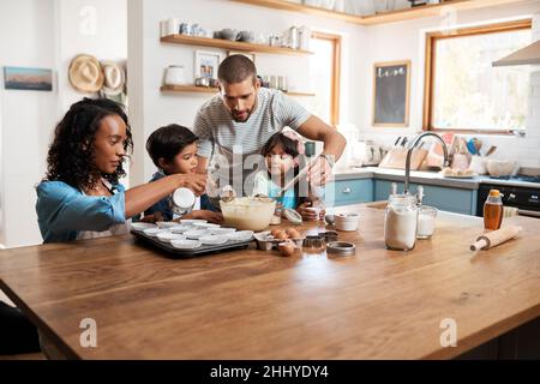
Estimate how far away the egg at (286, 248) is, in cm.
157.4
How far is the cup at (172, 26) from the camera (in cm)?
379.7
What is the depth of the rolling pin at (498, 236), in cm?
176.9
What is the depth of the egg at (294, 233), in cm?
175.0
